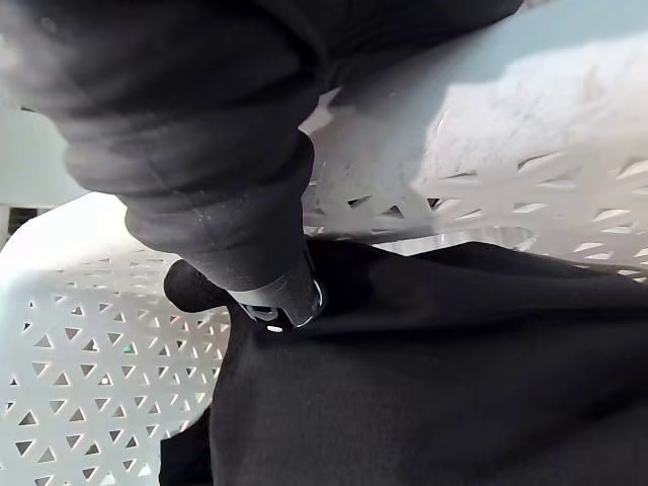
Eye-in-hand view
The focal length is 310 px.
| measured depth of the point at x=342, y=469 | 9.9 centimeters |
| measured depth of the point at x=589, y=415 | 9.4 centimeters |
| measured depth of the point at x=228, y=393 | 12.7 centimeters |
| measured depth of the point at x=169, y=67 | 3.9 centimeters |
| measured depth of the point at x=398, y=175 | 7.3 centimeters |
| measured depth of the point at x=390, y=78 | 6.3 centimeters |
